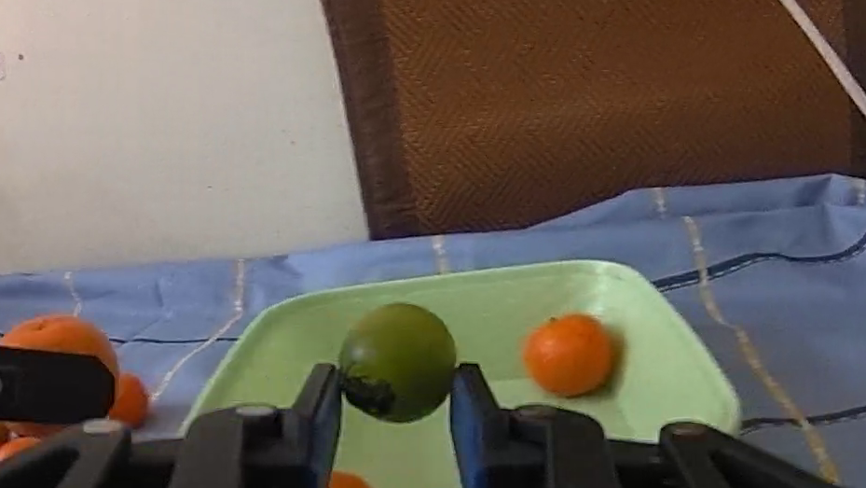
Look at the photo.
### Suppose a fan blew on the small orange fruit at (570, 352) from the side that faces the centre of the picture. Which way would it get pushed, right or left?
right

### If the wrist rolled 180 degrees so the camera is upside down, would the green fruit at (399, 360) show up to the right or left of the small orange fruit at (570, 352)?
right

